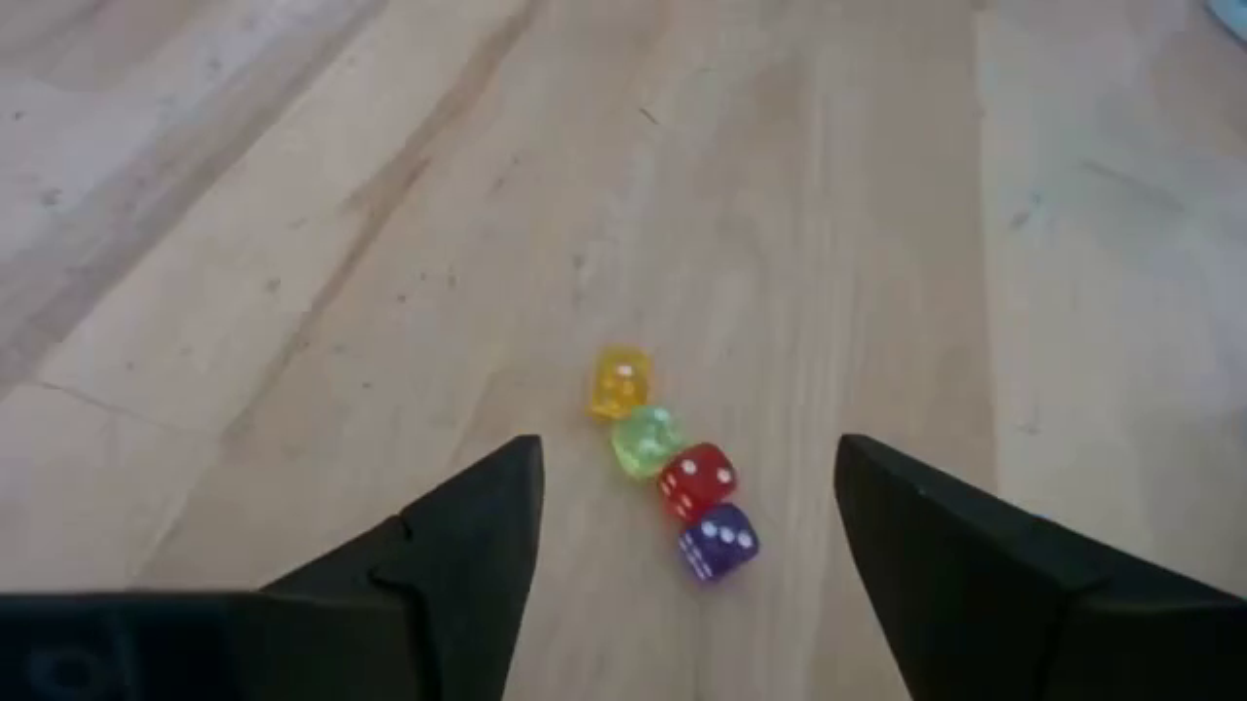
Would a 0.03m slot accommodate the tiny yellow-orange die at x=620, y=378 widthwise?
[1] No [2] Yes

2

